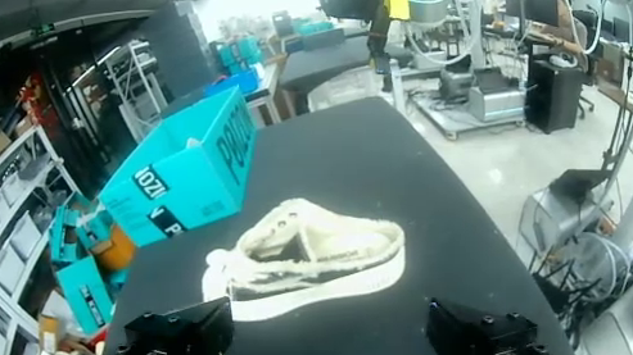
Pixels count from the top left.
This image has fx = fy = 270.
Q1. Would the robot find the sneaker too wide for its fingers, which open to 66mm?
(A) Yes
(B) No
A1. (A) Yes

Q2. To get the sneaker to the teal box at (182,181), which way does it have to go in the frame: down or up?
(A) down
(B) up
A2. (B) up

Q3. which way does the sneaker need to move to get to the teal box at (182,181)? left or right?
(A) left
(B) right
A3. (A) left

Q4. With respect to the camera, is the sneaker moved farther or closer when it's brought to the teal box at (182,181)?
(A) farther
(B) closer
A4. (A) farther

